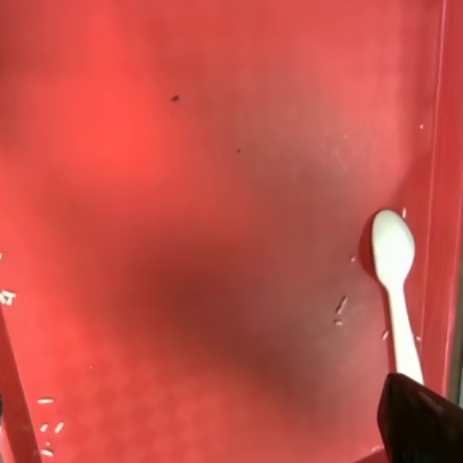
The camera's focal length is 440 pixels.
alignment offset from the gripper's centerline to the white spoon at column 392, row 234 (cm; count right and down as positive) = [+12.9, +4.3]
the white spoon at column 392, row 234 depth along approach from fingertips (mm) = 177
